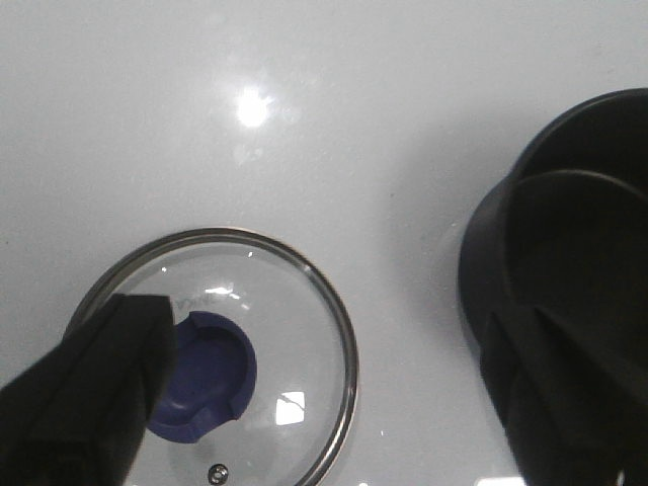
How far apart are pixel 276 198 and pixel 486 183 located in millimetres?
141

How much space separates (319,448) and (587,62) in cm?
31.8

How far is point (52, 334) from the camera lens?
0.301 metres

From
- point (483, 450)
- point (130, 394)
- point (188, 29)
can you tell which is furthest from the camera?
point (188, 29)

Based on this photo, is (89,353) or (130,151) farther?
(130,151)

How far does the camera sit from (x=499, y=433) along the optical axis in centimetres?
29.3

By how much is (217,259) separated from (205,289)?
2.0 cm

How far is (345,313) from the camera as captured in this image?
0.303 m

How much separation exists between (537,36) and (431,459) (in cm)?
29.7

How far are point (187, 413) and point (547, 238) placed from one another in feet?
0.789

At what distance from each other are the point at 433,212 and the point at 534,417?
10.02 inches

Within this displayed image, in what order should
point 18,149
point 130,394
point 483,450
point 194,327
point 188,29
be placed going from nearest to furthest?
point 130,394
point 194,327
point 483,450
point 18,149
point 188,29

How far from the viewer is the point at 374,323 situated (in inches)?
12.15

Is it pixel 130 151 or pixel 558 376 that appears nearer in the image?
pixel 558 376

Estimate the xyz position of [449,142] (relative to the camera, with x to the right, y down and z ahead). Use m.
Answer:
(0.086, -0.054, 0.344)

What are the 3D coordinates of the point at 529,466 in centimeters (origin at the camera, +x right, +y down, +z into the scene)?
(3.3, 4.0, 8.2)

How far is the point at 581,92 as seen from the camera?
35.2cm

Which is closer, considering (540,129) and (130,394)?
(130,394)

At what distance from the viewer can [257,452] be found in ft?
0.936

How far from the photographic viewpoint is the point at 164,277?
31.2 cm

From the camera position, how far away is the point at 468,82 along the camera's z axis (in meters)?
0.356

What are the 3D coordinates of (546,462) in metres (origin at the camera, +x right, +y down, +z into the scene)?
(0.034, 0.037, 0.076)

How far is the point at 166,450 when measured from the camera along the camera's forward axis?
284 mm
